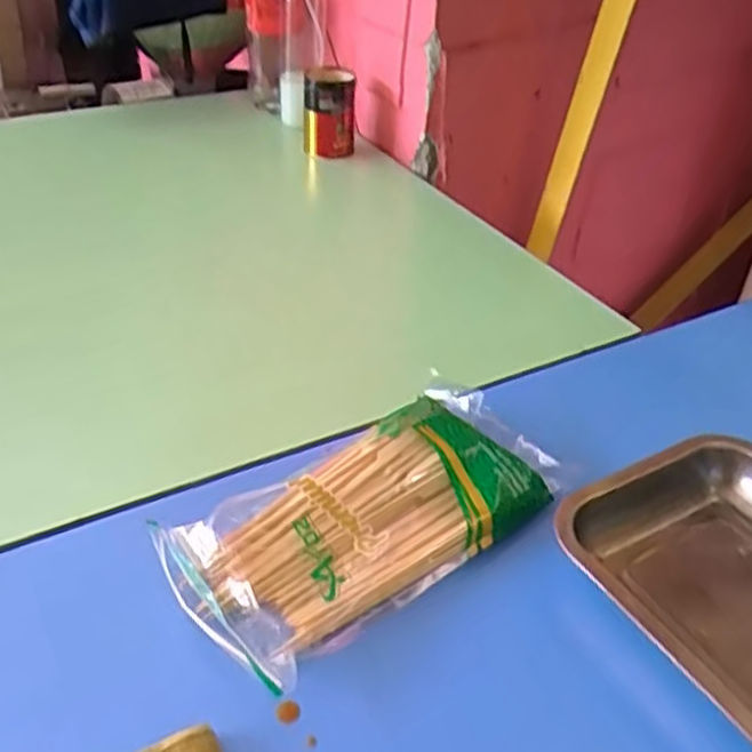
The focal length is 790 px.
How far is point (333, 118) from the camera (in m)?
0.988
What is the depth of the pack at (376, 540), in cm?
52.6
